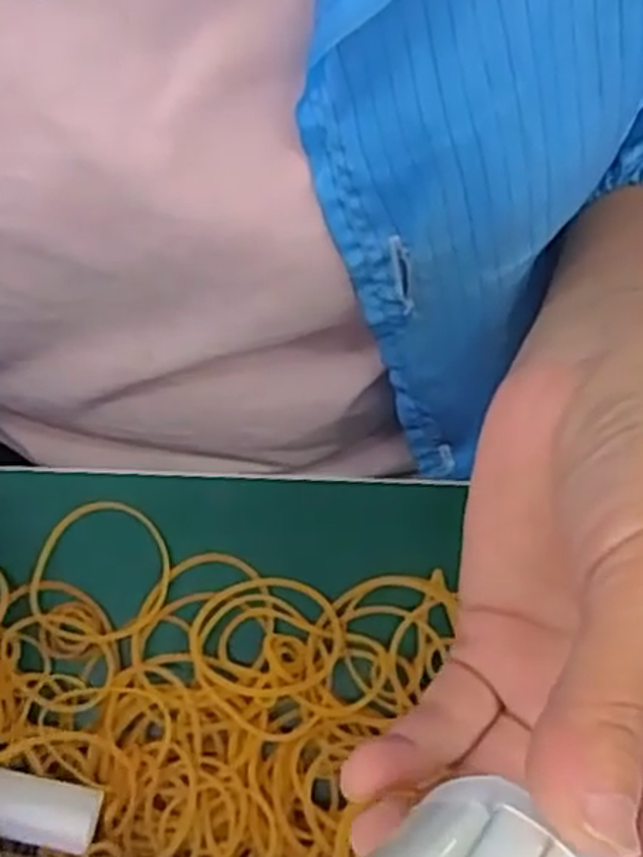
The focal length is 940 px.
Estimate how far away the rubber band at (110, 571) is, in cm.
30.6
